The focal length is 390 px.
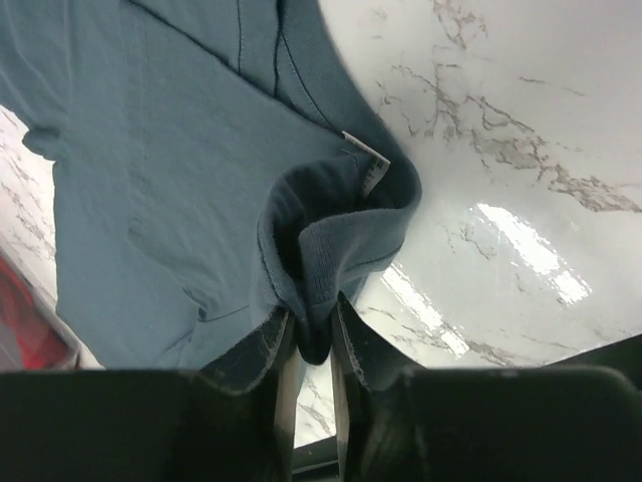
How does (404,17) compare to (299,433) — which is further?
(299,433)

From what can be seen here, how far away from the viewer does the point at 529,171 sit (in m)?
0.15

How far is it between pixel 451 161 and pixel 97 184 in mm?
320

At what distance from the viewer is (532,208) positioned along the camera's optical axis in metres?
0.15

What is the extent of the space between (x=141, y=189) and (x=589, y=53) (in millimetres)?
297

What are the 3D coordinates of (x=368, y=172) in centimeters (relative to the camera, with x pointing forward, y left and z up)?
(18.4, -2.3, 3.3)

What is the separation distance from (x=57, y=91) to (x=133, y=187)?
0.342 feet

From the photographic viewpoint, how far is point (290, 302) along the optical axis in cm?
12.4

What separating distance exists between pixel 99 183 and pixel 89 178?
15 millimetres

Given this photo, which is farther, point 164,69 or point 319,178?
point 164,69

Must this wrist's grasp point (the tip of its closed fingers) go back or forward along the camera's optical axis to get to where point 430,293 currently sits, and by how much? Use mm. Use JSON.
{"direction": "forward", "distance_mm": 52}

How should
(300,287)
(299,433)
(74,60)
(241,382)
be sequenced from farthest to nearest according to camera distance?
(299,433), (74,60), (300,287), (241,382)

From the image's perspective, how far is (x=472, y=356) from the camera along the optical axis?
20.5 cm

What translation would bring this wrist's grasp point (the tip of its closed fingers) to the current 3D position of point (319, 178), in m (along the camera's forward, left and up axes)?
(0.026, -0.002, 0.049)

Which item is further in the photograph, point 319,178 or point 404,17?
point 319,178

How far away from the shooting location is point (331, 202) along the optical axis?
0.18m

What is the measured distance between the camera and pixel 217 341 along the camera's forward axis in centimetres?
34.3

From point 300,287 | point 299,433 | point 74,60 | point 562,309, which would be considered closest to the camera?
point 300,287

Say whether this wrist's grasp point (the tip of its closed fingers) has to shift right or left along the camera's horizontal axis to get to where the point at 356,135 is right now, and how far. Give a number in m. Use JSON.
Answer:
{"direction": "right", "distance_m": 0.019}

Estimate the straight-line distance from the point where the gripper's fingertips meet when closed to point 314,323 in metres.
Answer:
0.02

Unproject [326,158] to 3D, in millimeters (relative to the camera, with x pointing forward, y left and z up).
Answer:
(194, -4, 41)

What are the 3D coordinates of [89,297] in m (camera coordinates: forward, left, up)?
(0.511, 0.301, -0.073)

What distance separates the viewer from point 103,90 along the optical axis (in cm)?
28.3

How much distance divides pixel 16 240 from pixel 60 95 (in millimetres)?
392

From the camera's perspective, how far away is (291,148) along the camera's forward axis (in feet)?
0.67

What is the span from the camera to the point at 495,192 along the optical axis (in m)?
0.16

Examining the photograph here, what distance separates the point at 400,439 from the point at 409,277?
17.0cm
